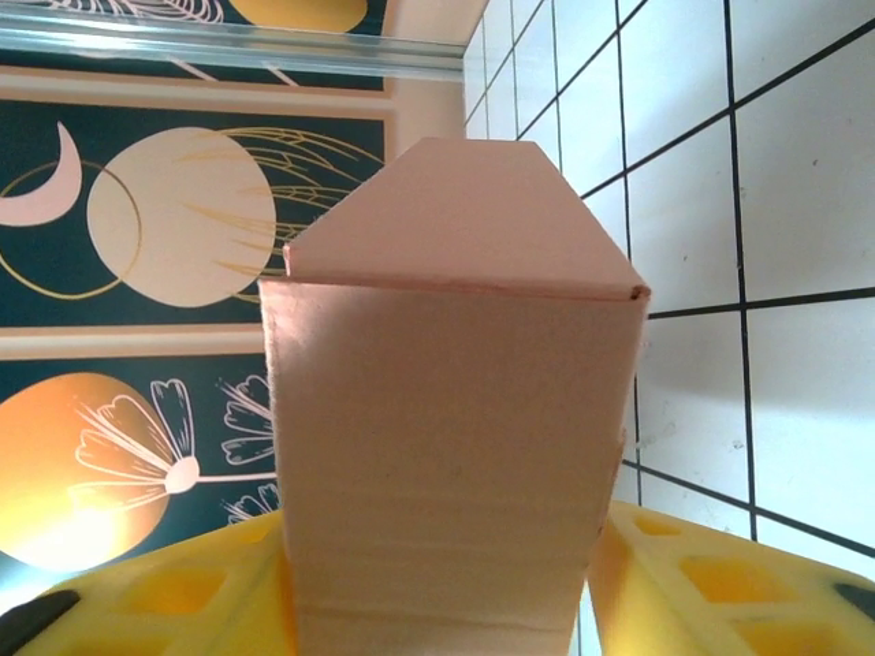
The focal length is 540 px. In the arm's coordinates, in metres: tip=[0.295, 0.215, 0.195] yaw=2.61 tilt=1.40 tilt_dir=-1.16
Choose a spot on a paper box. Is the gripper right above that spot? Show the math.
Paper box: at (454, 320)
Going straight down, the gripper lands: right of the picture
Offset right in the picture ~ 0.039 m (measured in the arm's xy plane; from this camera angle, the point appears left of the landing spot)
Offset up in the picture ~ 0.030 m
Picture right, in the arm's axes = (cos(yaw), sin(yaw)) = (cos(2.61), sin(2.61)) = (-0.862, 0.507)
Picture up, in the arm's axes = (-sin(yaw), cos(yaw)) = (-0.507, -0.862)
Move = offset right * picture right + offset up * picture up = 0.039 * (-0.862, 0.507) + 0.030 * (-0.507, -0.862) = (-0.049, -0.006) m
Target = tip + move = (0.295, 0.215) + (-0.049, -0.006) = (0.246, 0.209) m
Distance to move = sqrt((-0.049)**2 + (-0.006)**2) = 0.049 m
Lined up (within 0.02 m)? 0.049 >= 0.02, so no
